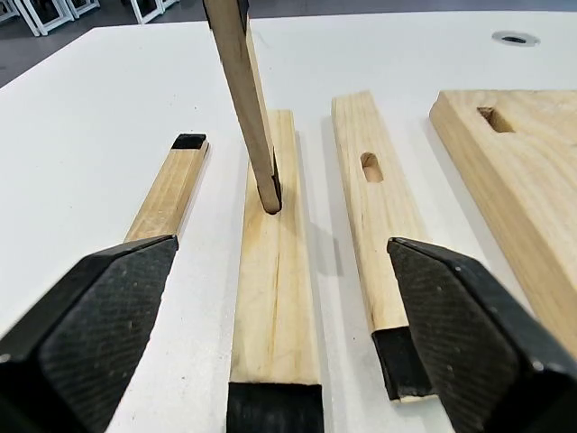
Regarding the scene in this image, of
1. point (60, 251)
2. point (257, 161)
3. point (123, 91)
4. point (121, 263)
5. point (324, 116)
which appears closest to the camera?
point (121, 263)

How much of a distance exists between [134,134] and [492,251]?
0.989 ft

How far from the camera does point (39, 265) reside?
0.171 m

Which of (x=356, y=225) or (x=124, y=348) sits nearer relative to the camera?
(x=124, y=348)

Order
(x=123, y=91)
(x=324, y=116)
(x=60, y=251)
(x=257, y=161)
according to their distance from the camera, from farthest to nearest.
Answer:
(x=123, y=91)
(x=324, y=116)
(x=60, y=251)
(x=257, y=161)

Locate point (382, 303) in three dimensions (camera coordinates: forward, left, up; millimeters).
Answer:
(126, -44, -34)

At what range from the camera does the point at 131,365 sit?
0.229 feet

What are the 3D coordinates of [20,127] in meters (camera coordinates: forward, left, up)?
(0.281, 0.280, 0.108)

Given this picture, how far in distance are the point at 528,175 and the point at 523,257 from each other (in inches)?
2.09

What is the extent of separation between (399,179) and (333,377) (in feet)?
0.405

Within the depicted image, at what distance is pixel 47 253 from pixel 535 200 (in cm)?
29.2

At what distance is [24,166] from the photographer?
239mm

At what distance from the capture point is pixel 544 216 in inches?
5.49

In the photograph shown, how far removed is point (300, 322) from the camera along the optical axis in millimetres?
121

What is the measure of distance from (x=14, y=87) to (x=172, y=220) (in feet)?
1.249

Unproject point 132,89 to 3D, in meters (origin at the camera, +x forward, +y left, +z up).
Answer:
(0.322, 0.184, 0.166)

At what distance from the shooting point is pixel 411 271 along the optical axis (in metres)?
0.082

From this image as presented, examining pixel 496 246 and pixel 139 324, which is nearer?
pixel 139 324

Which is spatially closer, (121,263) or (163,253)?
(121,263)

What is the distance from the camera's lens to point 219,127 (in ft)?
0.855

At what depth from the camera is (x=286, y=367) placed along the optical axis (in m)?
0.110

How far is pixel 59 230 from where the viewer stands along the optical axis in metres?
0.189

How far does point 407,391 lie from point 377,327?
2.5 cm
